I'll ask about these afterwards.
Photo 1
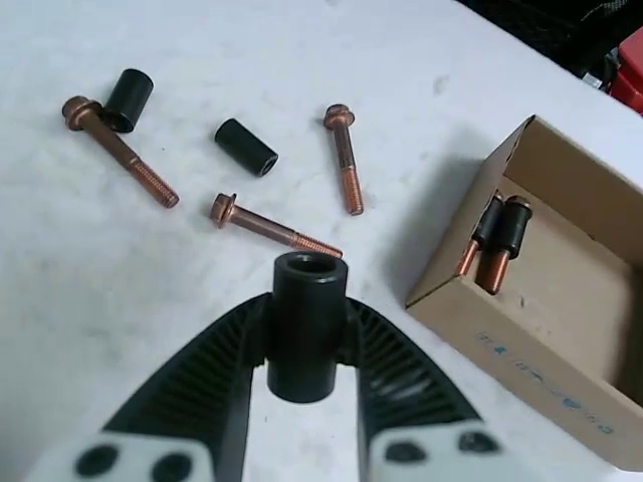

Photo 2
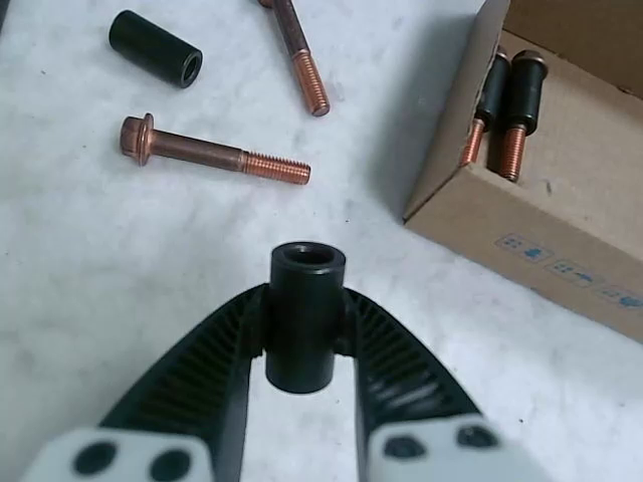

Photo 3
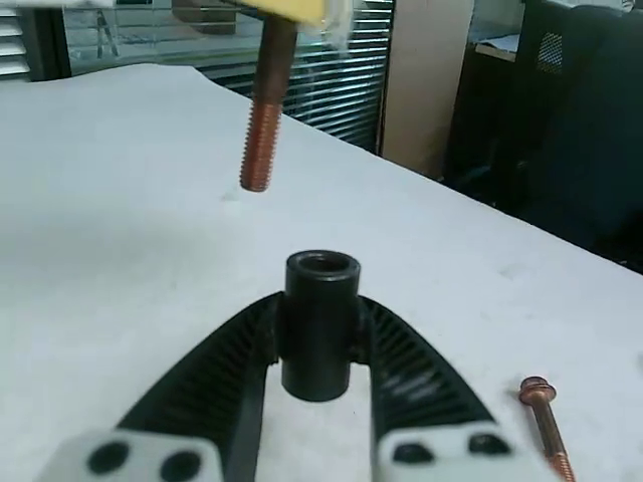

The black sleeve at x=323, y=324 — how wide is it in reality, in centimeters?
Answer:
I'd estimate 2.2 cm.
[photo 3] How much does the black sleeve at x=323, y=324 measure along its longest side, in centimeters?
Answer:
Approximately 4.1 cm.
